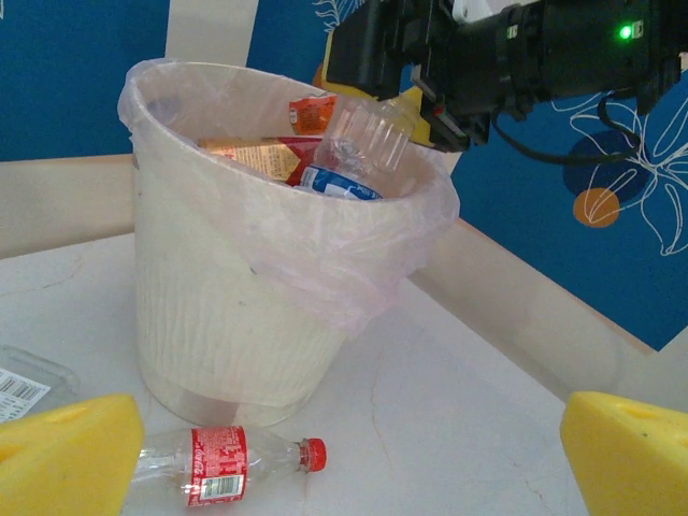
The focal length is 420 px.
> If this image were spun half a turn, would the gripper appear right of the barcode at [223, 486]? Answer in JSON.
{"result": "no"}
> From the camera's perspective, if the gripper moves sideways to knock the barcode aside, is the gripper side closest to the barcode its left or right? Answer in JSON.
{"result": "left"}
